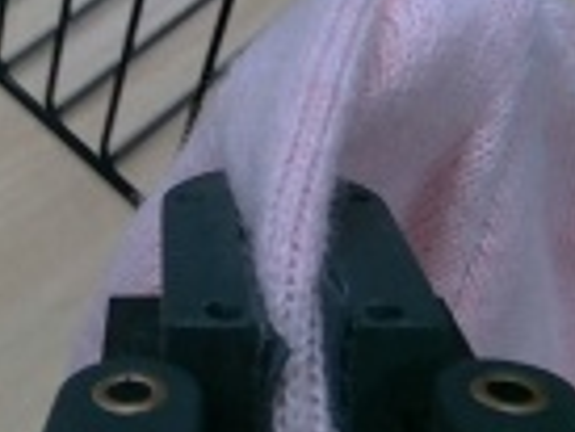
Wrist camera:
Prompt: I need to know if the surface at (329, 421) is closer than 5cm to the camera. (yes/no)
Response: No.

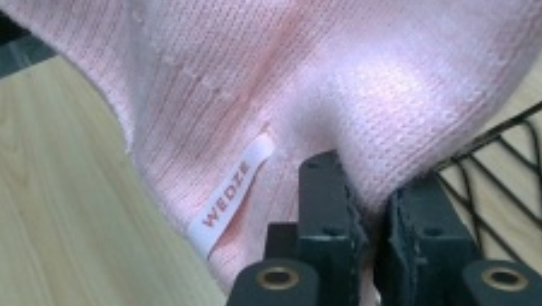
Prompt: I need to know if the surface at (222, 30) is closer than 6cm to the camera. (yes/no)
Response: No.

